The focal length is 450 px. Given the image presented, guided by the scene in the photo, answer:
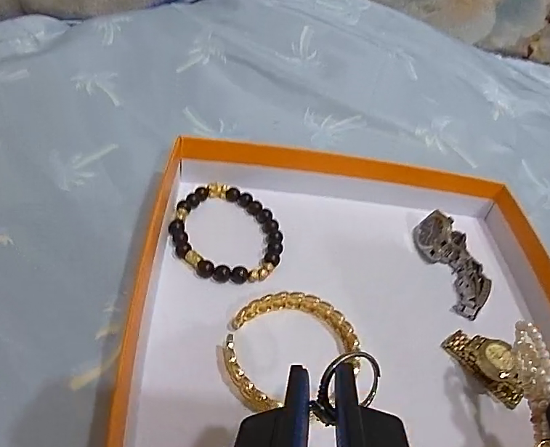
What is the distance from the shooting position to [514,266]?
0.240 m

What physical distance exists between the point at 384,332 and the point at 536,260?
0.342 ft

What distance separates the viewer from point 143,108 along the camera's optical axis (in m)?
0.296

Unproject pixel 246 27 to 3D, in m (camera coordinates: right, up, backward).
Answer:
(-0.027, 0.170, -0.362)

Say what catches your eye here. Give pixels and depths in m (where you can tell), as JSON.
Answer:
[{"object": "silver watch", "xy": [452, 255], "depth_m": 0.236}, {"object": "orange-rimmed tray", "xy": [147, 299], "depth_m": 0.176}, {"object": "thin silver ring", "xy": [355, 371]}, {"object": "dark bead bracelet", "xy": [227, 240]}, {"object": "gold watch", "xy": [488, 364], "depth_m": 0.176}, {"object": "white pearl strand", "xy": [535, 379]}]

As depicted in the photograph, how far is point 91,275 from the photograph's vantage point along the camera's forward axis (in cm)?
19.7

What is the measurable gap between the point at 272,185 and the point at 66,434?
0.566 ft

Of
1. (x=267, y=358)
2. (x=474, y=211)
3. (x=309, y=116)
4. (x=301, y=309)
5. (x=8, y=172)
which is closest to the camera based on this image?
(x=267, y=358)

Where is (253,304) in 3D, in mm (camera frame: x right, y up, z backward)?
(-10, -36, -194)

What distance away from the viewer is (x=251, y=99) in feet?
1.054

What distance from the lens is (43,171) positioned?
0.240m

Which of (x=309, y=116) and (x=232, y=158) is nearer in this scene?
(x=232, y=158)

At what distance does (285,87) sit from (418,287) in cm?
18.7

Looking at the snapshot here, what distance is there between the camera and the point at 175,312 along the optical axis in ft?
0.621

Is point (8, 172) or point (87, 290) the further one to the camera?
point (8, 172)

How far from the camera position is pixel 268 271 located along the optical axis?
0.212m

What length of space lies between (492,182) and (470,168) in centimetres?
5.4

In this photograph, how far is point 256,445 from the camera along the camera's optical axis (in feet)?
0.280
